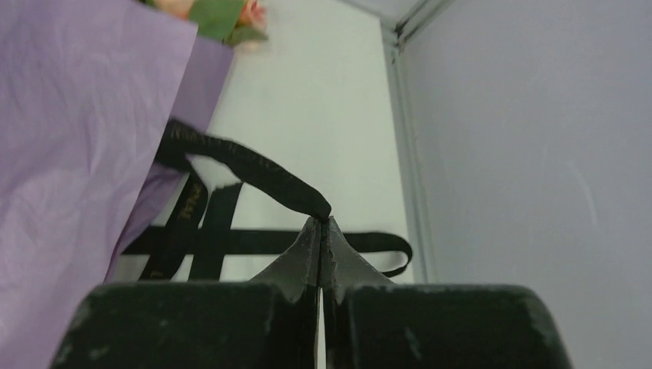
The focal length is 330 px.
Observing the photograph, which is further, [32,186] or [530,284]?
[530,284]

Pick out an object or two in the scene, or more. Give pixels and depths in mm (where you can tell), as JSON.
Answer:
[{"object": "table", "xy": [265, 211], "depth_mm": 313}, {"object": "black ribbon", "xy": [246, 165]}]

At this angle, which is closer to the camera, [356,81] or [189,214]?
[189,214]

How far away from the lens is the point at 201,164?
30.1 centimetres

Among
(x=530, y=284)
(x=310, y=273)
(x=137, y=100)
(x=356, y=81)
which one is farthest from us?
(x=356, y=81)

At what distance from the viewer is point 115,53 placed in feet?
0.73

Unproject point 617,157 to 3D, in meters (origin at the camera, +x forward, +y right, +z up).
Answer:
(0.306, 0.273, 0.027)

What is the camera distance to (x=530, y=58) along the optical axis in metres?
0.39

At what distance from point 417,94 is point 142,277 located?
1.530ft

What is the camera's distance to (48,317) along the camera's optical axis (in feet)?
0.62

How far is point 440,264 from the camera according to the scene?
465mm

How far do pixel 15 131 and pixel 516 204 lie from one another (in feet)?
1.49

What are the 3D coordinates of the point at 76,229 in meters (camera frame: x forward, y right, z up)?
(0.197, -0.148, -0.026)

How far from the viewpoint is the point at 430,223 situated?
48.2 centimetres

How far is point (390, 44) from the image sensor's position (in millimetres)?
551

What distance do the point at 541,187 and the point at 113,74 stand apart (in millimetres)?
411

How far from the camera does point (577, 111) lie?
339 millimetres

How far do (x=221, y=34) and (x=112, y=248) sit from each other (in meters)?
0.20
